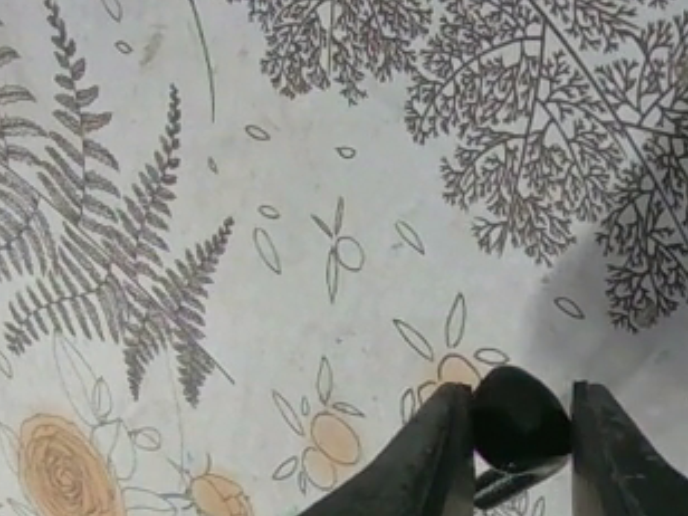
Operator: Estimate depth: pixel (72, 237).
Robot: 23.8 centimeters, roughly.
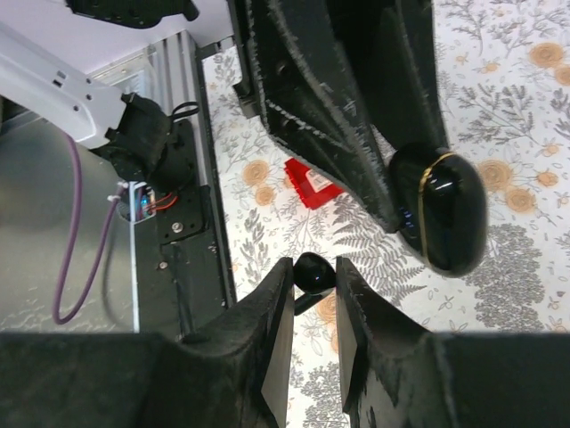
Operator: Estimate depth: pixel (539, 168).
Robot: 40.9 centimeters, roughly.
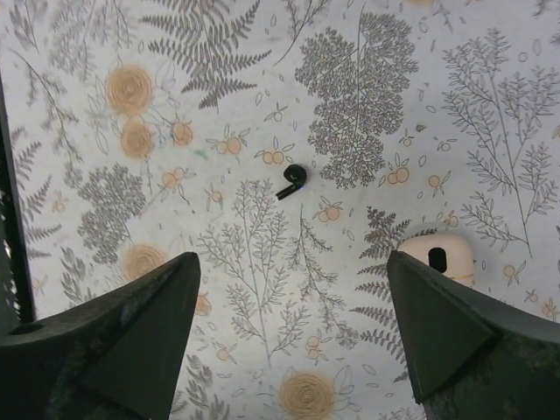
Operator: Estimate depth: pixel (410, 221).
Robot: 28.5 centimeters, roughly.
